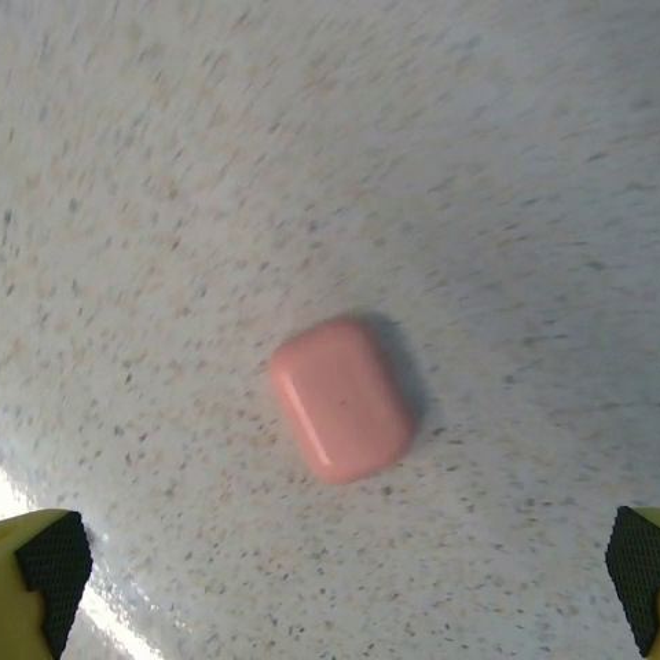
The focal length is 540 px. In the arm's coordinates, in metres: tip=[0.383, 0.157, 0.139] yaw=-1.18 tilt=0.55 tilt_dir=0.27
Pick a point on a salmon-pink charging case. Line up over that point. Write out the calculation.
Salmon-pink charging case: at (338, 392)
Where the gripper would land: (325, 455)
Error right in the picture: about 0.005 m
Error up in the picture: about 0.023 m
Picture right, in the arm's axes = (cos(yaw), sin(yaw)) = (cos(-1.18), sin(-1.18)) = (0.381, -0.925)
Picture up, in the arm's axes = (-sin(yaw), cos(yaw)) = (0.925, 0.381)
Move = error right * picture right + error up * picture up = 0.005 * (0.381, -0.925) + 0.023 * (0.925, 0.381) = (0.023, 0.004) m
Target = tip + move = (0.383, 0.157) + (0.023, 0.004) = (0.406, 0.161) m
Length of the move = sqrt(0.023^2 + 0.004^2) = 0.023 m
Already lined up (within 0.02 m)? 0.023 >= 0.02, so no
